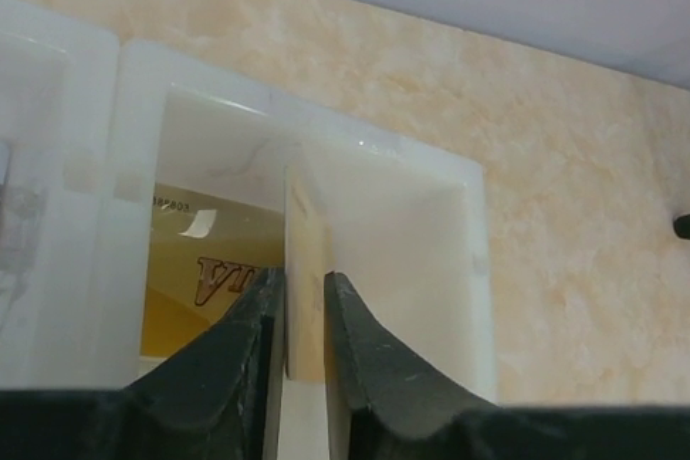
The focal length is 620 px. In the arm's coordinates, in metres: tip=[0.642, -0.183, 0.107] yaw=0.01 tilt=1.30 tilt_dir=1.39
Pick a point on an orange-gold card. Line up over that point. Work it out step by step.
Orange-gold card: pixel (185, 280)
Where the gripper would land: (171, 333)
Gap right in the image ≈ -0.006 m (measured parallel to the ground, though from here the point appears right of the landing spot)
Gap up in the image ≈ 0.013 m
Image right, in the arm's axes = (cos(yaw), sin(yaw)) = (cos(0.01), sin(0.01)) = (1.000, 0.010)
Image up, in the arm's axes = (-sin(yaw), cos(yaw)) = (-0.010, 1.000)
Move = gap right * image right + gap up * image up = -0.006 * (1.000, 0.010) + 0.013 * (-0.010, 1.000) = (-0.006, 0.013) m
Target = tip + move = (0.642, -0.183) + (-0.006, 0.013) = (0.636, -0.170) m
Distance to move = sqrt((-0.006)^2 + 0.013^2) = 0.014 m
Lined up already (within 0.02 m)? 0.014 < 0.02, so yes
